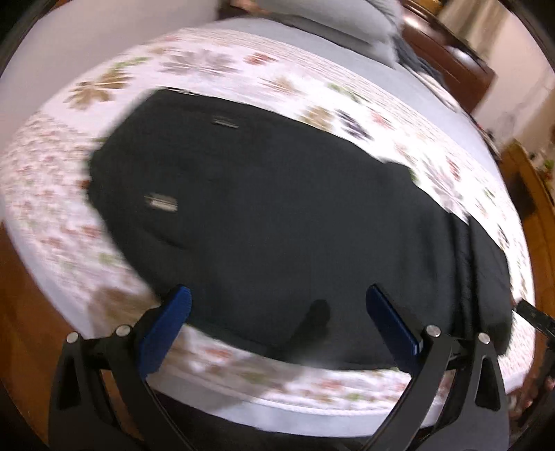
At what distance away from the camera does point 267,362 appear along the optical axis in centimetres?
15.3

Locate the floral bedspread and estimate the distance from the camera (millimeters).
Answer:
(214, 70), 326 millimeters

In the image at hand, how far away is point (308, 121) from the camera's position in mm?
313

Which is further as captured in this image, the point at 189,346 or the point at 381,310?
the point at 189,346

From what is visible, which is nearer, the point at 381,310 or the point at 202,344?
the point at 381,310

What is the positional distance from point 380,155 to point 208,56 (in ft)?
1.434

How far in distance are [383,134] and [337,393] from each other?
467 mm

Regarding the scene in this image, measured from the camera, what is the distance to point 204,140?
0.582 feet

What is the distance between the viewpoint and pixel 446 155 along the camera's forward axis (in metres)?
0.476

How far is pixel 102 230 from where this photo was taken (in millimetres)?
148

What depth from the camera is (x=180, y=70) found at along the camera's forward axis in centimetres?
29.6

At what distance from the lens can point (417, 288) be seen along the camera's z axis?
0.181 metres

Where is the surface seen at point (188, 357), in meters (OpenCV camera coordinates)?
(-0.075, 0.106, 0.142)

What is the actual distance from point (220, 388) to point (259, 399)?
35mm

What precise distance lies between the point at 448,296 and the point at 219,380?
0.870 ft

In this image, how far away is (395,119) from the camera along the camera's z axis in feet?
1.533

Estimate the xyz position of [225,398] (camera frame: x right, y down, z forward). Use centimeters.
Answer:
(-4.6, 14.3, 13.3)

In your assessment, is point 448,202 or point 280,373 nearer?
point 280,373
